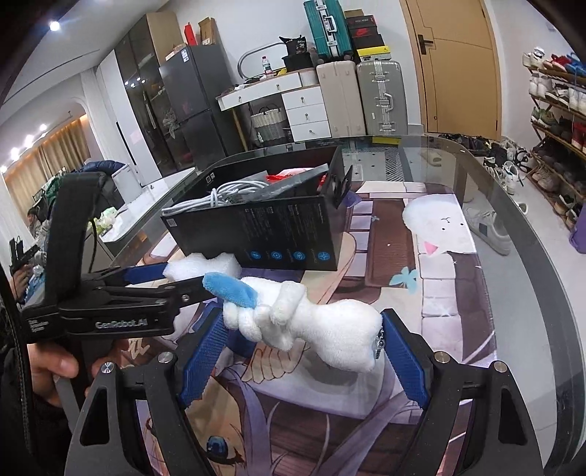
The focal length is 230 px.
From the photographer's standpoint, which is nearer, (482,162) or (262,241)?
(262,241)

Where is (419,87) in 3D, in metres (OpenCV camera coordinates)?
(1.168, -1.476, 1.533)

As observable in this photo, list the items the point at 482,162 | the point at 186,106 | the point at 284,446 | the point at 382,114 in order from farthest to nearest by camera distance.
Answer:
the point at 186,106 > the point at 382,114 > the point at 482,162 > the point at 284,446

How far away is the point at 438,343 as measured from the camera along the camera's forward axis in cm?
11.6

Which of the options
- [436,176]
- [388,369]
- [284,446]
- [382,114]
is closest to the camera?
[284,446]

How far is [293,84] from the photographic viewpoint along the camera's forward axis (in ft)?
5.11

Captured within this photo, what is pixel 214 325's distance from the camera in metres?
0.10

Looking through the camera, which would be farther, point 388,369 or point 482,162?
point 482,162

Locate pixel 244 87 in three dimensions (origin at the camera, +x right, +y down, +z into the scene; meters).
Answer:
(-0.447, -1.369, 1.673)

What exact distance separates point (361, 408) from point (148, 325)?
13.5cm

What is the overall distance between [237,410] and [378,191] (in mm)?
287

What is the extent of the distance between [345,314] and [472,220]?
221mm

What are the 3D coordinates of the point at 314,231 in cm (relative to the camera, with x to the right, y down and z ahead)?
(1.6, -0.5, 17.0)

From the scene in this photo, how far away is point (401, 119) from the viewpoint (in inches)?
56.72

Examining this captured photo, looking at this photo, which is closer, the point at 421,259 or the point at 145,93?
the point at 421,259

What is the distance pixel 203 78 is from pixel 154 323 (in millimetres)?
2406

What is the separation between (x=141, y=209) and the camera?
2.915ft

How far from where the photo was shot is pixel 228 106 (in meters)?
1.84

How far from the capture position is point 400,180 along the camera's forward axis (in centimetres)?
30.9

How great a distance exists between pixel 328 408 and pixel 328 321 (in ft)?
0.20

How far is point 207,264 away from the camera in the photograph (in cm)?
20.9

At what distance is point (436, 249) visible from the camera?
0.18m

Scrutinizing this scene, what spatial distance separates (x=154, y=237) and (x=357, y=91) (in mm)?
1741
